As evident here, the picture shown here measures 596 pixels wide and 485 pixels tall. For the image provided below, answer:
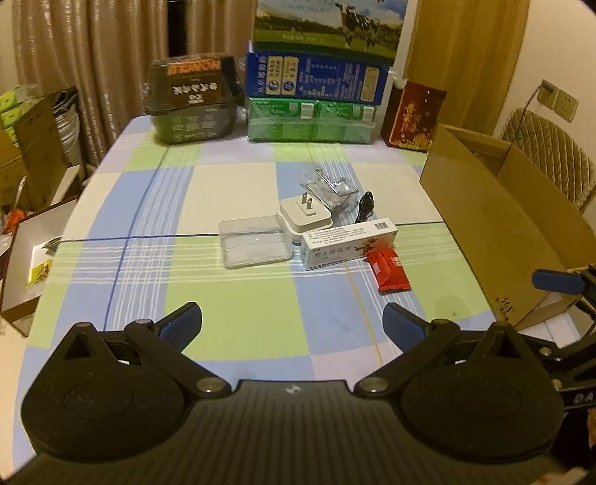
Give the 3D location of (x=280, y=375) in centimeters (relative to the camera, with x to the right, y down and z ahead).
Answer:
(-1.2, 12.6, 23.4)

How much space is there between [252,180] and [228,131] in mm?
173

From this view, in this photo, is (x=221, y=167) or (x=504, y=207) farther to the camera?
(x=221, y=167)

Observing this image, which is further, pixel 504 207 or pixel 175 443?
pixel 504 207

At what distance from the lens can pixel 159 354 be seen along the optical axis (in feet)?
0.234

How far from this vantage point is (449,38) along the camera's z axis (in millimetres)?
559

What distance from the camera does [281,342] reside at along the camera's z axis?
0.845 ft

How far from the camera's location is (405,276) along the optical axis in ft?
1.032

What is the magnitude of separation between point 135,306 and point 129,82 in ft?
4.720

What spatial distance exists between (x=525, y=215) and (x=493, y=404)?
0.301m

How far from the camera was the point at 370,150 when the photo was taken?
0.558 meters

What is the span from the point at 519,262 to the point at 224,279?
1.151 ft

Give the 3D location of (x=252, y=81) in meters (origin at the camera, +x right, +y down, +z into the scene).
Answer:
(-0.074, -0.282, 0.446)

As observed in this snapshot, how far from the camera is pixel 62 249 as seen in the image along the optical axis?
0.987 ft

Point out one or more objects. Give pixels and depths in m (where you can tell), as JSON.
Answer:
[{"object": "dark package", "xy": [192, 100], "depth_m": 0.437}, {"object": "white medicine box", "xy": [348, 244], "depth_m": 0.321}, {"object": "red snack packet", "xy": [389, 270], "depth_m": 0.312}, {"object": "crumpled clear bag", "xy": [330, 186]}, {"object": "white plug adapter", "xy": [304, 218], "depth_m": 0.347}, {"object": "red box", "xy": [411, 115], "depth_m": 0.511}]

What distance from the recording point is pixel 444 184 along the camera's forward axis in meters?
0.408

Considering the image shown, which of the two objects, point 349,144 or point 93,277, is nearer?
point 93,277

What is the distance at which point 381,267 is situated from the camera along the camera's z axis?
1.047 feet
